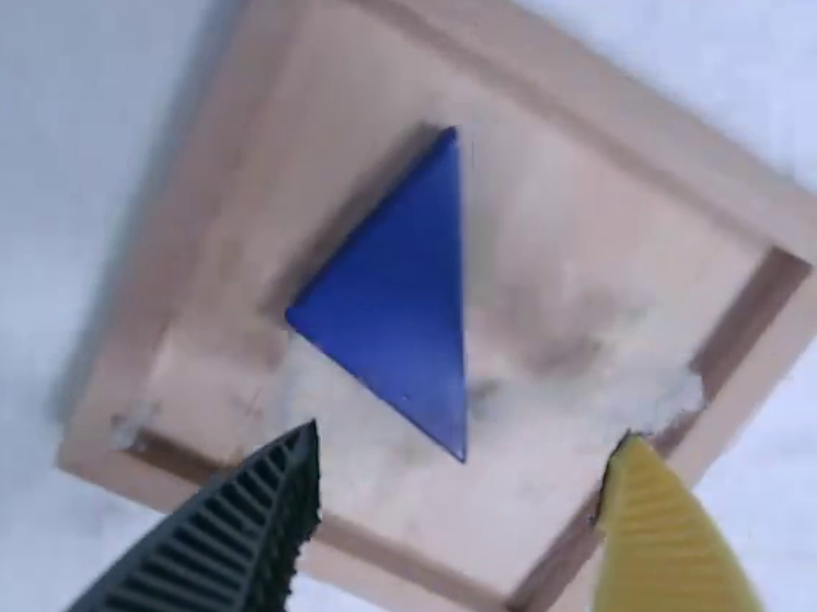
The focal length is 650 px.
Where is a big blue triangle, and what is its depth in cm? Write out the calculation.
Location: (391, 295)
Edges: (295, 298), (461, 294)
Apparent size = sqrt((461 - 295)**2 + (298 - 294)**2) = 166 px
Actual size ~ 3.5 cm
Distance from the camera = focal length * actual size / apparent size = 650 * 3.5 / 166 = 13.7 cm
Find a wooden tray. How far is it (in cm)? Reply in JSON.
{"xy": [186, 417], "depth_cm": 14.5}
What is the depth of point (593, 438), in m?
0.149
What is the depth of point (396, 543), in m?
0.156
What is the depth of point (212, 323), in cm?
13.8
